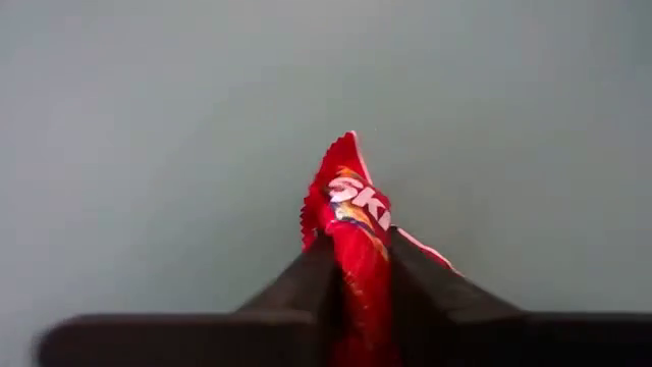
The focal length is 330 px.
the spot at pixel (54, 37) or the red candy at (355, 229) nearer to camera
the red candy at (355, 229)

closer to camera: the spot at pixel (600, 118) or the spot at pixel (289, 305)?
the spot at pixel (289, 305)

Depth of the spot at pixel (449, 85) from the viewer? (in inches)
~5 inches

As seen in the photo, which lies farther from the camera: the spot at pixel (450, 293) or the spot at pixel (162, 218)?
the spot at pixel (162, 218)

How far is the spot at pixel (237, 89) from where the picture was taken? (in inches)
~5 inches

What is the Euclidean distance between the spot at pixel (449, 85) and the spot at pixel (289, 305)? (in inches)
~4 inches

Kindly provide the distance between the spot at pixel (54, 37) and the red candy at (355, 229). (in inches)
~6 inches

